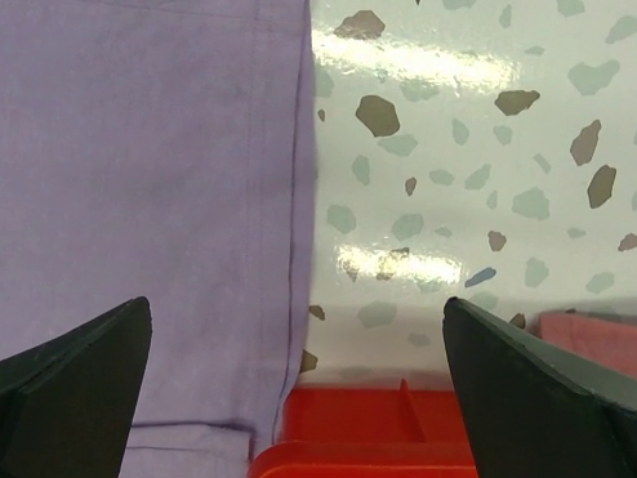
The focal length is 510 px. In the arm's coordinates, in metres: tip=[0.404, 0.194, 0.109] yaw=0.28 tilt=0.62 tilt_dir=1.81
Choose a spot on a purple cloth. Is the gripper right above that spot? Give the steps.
Purple cloth: at (97, 143)
Going straight down, the gripper lands at: (292, 236)
Error right in the image ≈ -0.087 m
Error up in the image ≈ 0.045 m
Image right, in the arm's axes = (cos(yaw), sin(yaw)) = (cos(0.28), sin(0.28)) = (0.961, 0.276)
Image up, in the arm's axes = (-sin(yaw), cos(yaw)) = (-0.276, 0.961)
Move = error right · image right + error up · image up = -0.087 · (0.961, 0.276) + 0.045 · (-0.276, 0.961) = (-0.096, 0.019) m
Target = tip + move = (0.404, 0.194) + (-0.096, 0.019) = (0.308, 0.213) m
Length of the move = √((-0.096)² + 0.019²) = 0.098 m
Lined up (within 0.02 m)? 0.098 ≥ 0.02, so no
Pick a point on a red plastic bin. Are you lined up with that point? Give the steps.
Red plastic bin: at (355, 430)
Going straight down, the gripper lands at: (292, 236)
Error right in the image ≈ 0.028 m
Error up in the image ≈ -0.084 m
Image right, in the arm's axes = (cos(yaw), sin(yaw)) = (cos(0.28), sin(0.28)) = (0.961, 0.276)
Image up, in the arm's axes = (-sin(yaw), cos(yaw)) = (-0.276, 0.961)
Move = error right · image right + error up · image up = 0.028 · (0.961, 0.276) + (-0.084) · (-0.276, 0.961) = (0.050, -0.073) m
Target = tip + move = (0.404, 0.194) + (0.050, -0.073) = (0.454, 0.121) m
Length of the move = √(0.050² + (-0.073)²) = 0.088 m
Lined up (within 0.02 m)? 0.088 ≥ 0.02, so no
